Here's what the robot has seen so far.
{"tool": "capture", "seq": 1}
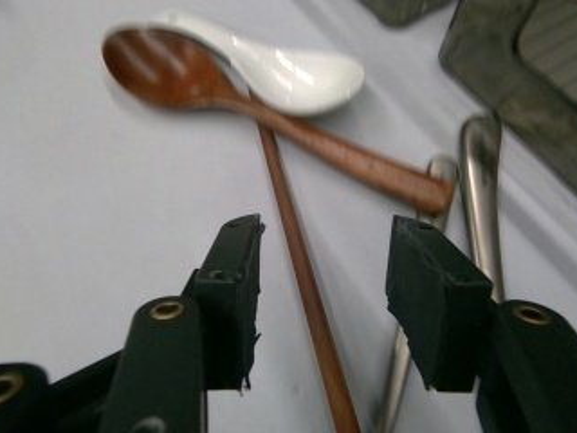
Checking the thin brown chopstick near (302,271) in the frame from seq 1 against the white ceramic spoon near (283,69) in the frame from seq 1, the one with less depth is the thin brown chopstick.
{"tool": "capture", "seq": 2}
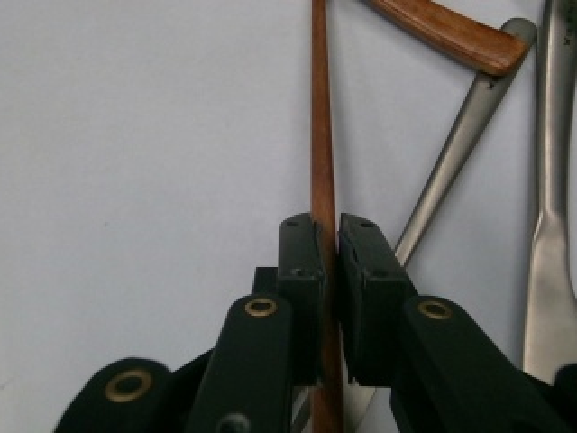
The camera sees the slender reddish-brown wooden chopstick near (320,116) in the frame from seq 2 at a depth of 5.2 inches.
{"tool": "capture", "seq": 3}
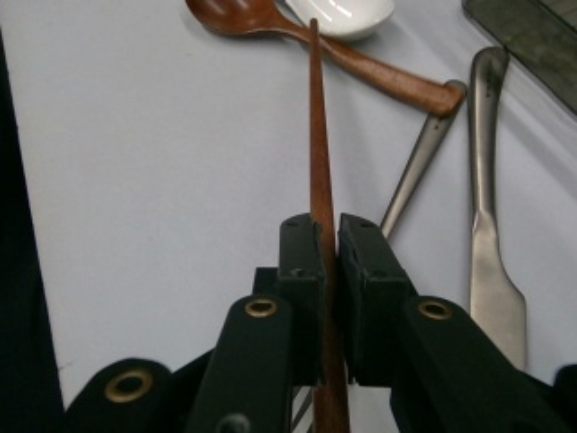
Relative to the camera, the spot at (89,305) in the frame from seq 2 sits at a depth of 5.2 inches.
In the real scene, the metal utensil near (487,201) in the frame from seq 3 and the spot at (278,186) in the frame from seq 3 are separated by 3.7 inches, point to point.
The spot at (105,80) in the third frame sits 9.3 inches from the camera.
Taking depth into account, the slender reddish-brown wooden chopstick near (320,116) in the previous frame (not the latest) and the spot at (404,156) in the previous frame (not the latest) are 1.3 inches apart.
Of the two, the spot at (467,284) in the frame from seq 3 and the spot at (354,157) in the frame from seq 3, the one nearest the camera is the spot at (467,284) in the frame from seq 3.
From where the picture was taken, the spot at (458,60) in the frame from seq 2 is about 5.9 inches away.
